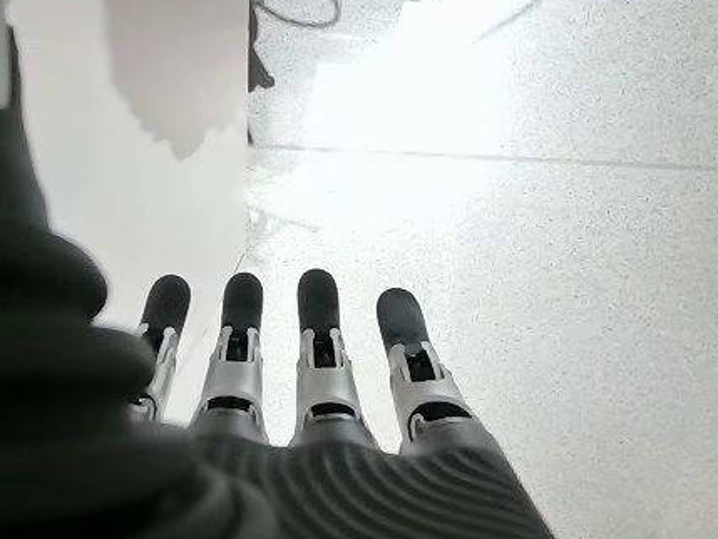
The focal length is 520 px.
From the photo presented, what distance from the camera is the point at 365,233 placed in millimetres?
623

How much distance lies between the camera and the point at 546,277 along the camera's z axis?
2.195 feet

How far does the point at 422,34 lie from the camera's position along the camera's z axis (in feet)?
1.796

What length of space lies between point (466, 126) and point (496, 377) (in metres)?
0.309

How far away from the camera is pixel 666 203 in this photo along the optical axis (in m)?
0.652

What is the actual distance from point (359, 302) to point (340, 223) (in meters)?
0.101

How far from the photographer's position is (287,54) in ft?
1.766

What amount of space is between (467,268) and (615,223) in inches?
6.39

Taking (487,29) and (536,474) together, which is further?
(536,474)

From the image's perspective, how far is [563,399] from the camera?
73.1 cm

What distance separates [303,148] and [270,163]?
0.042 meters

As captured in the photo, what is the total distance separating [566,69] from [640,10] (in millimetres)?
85

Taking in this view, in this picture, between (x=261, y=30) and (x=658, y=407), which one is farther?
(x=658, y=407)

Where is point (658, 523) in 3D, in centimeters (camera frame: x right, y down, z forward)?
(35.7, 30.3, 80.8)

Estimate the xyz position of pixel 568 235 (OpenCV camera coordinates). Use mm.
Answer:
(227, -44, 653)

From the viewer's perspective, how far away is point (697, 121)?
0.620 metres

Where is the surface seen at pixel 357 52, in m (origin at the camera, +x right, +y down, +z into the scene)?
(0.000, -0.232, 0.546)

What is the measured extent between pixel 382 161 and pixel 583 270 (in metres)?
0.260

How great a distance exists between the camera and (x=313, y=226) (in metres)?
0.612

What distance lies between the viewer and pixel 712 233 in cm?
67.0

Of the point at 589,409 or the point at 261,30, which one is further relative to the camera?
the point at 589,409
